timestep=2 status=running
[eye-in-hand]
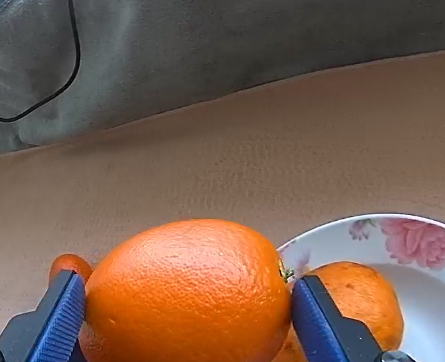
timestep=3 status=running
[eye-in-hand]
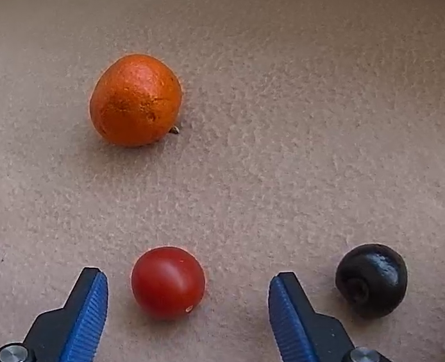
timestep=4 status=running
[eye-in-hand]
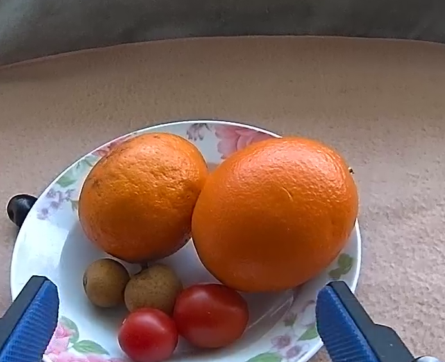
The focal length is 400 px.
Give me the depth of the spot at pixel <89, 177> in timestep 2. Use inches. about 15.3 in
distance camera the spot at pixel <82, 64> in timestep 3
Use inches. about 8.1 in
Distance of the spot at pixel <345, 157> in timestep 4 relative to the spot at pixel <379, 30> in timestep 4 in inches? about 6.5 in
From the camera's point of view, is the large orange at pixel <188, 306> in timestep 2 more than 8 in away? nope
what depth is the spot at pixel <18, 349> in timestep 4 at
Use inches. about 3.1 in
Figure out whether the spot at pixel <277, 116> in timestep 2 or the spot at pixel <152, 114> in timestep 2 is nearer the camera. the spot at pixel <277, 116> in timestep 2
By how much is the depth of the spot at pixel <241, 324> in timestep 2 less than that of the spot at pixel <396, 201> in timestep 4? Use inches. 4.8 in
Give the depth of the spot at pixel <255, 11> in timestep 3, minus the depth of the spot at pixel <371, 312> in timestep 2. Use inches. 2.2 in
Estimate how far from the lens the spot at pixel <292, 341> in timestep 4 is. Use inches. about 6.0 in
